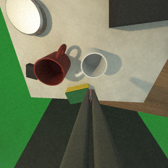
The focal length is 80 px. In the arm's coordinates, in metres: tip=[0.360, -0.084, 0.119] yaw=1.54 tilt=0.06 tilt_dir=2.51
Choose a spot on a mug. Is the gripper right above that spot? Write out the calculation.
Mug: pixel (92, 64)
Going straight down, the gripper lands at: (88, 60)
Error right in the image ≈ 0.014 m
Error up in the image ≈ -0.014 m
Image right, in the arm's axes = (cos(yaw), sin(yaw)) = (cos(1.54), sin(1.54)) = (0.031, 1.000)
Image up, in the arm's axes = (-sin(yaw), cos(yaw)) = (-1.000, 0.031)
Move = error right · image right + error up · image up = 0.014 · (0.031, 1.000) + (-0.014) · (-1.000, 0.031) = (0.014, 0.014) m
New position = tip + move = (0.360, -0.084) + (0.014, 0.014) = (0.374, -0.070) m
Length of the move = √(0.014² + 0.014²) = 0.01980 m
Lined up (within 0.02 m)? 0.01980 < 0.02, so yes
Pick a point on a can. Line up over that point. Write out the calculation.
Can: pixel (26, 15)
Going straight down, the gripper lands at: (88, 60)
Error right in the image ≈ -0.150 m
Error up in the image ≈ 0.121 m
Image right, in the arm's axes = (cos(yaw), sin(yaw)) = (cos(1.54), sin(1.54)) = (0.031, 1.000)
Image up, in the arm's axes = (-sin(yaw), cos(yaw)) = (-1.000, 0.031)
Move = error right · image right + error up · image up = -0.150 · (0.031, 1.000) + 0.121 · (-1.000, 0.031) = (-0.126, -0.146) m
New position = tip + move = (0.360, -0.084) + (-0.126, -0.146) = (0.234, -0.230) m
Length of the move = √((-0.126)² + (-0.146)²) = 0.193 m
Already lined up (within 0.02 m)? 0.193 ≥ 0.02, so no
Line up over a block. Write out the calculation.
Block: pixel (30, 71)
Going straight down, the gripper lands at: (88, 60)
Error right in the image ≈ -0.206 m
Error up in the image ≈ -0.029 m
Image right, in the arm's axes = (cos(yaw), sin(yaw)) = (cos(1.54), sin(1.54)) = (0.031, 1.000)
Image up, in the arm's axes = (-sin(yaw), cos(yaw)) = (-1.000, 0.031)
Move = error right · image right + error up · image up = -0.206 · (0.031, 1.000) + (-0.029) · (-1.000, 0.031) = (0.023, -0.207) m
New position = tip + move = (0.360, -0.084) + (0.023, -0.207) = (0.383, -0.291) m
Length of the move = √(0.023² + (-0.207)²) = 0.208 m
Already lined up (within 0.02 m)? 0.208 ≥ 0.02, so no
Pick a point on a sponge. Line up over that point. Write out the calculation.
Sponge: pixel (76, 93)
Going straight down, the gripper lands at: (88, 60)
Error right in the image ≈ -0.048 m
Error up in the image ≈ -0.117 m
Image right, in the arm's axes = (cos(yaw), sin(yaw)) = (cos(1.54), sin(1.54)) = (0.031, 1.000)
Image up, in the arm's axes = (-sin(yaw), cos(yaw)) = (-1.000, 0.031)
Move = error right · image right + error up · image up = -0.048 · (0.031, 1.000) + (-0.117) · (-1.000, 0.031) = (0.116, -0.052) m
New position = tip + move = (0.360, -0.084) + (0.116, -0.052) = (0.476, -0.136) m
Length of the move = √(0.116² + (-0.052)²) = 0.127 m
Already lined up (within 0.02 m)? 0.127 ≥ 0.02, so no
